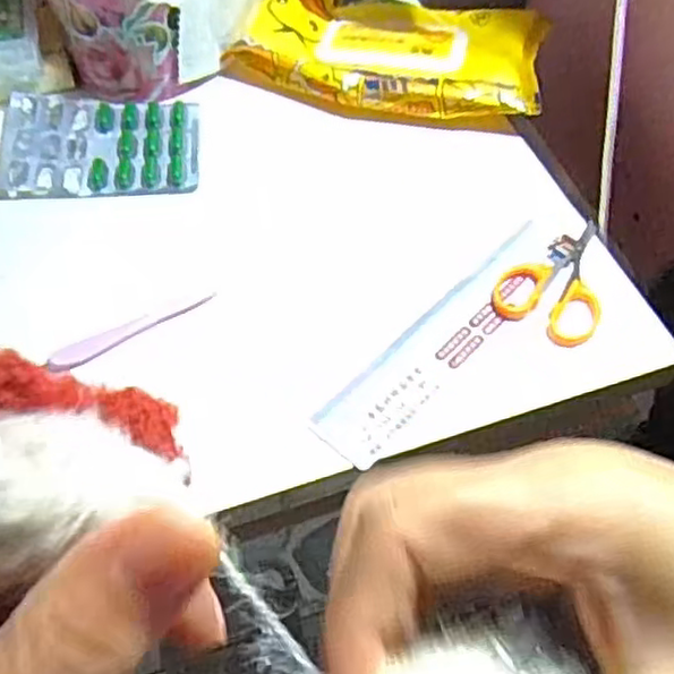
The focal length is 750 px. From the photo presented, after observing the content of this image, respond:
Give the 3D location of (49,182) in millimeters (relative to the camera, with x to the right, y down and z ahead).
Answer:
(-173, -92, 456)

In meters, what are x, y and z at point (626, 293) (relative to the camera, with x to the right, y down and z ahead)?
(0.160, -0.023, 0.420)

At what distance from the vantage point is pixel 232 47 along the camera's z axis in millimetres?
507

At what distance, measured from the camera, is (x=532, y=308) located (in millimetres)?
409

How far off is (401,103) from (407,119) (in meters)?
0.01

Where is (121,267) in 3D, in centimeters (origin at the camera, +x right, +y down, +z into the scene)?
(-12.3, -3.9, 43.1)

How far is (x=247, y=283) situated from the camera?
0.42 m

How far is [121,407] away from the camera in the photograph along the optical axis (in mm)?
137

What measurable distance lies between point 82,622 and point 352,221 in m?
0.36

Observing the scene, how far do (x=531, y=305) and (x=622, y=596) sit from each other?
10.71 inches

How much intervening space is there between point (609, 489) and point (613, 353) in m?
0.25

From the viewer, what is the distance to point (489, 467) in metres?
0.17

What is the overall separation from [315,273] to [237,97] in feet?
0.52

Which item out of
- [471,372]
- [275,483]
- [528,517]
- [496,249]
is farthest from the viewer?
[496,249]

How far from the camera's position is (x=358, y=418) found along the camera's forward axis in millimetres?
365

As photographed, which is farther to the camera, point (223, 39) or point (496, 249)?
point (223, 39)

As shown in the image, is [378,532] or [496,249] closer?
[378,532]

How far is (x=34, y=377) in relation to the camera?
0.13m

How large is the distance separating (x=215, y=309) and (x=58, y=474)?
0.949 ft

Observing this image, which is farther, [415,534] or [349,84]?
[349,84]

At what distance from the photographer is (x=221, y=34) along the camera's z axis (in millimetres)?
506

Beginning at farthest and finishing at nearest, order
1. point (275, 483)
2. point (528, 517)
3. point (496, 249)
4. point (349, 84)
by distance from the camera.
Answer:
point (349, 84), point (496, 249), point (275, 483), point (528, 517)

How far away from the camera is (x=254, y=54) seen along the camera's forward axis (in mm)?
505
